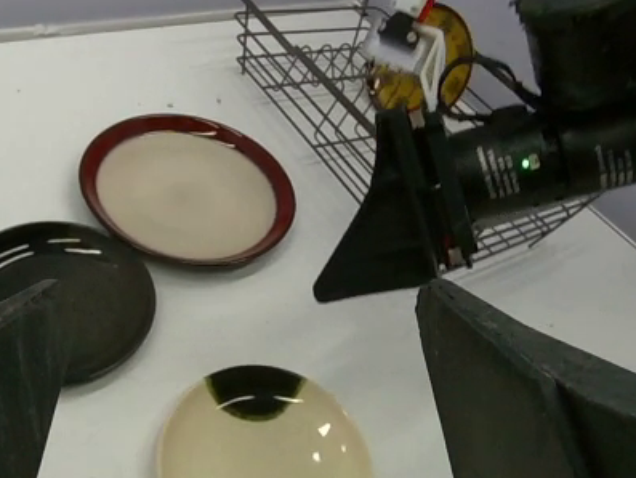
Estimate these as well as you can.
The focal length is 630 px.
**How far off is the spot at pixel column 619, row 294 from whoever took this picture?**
Maybe 71.0 centimetres.

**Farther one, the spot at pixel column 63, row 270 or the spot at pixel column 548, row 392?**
The spot at pixel column 63, row 270, it's more distant.

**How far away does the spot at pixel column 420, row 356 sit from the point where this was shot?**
The camera is 55.3 centimetres from the spot at pixel column 420, row 356.

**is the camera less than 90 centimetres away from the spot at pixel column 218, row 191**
yep

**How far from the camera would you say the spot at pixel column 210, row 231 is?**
Roughly 56.5 centimetres from the viewpoint.

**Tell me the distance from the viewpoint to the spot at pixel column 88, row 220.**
53.0 centimetres.

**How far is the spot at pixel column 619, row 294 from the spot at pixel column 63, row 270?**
~57.8 centimetres

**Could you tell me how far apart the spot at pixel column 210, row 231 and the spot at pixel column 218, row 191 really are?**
Around 5.5 centimetres.

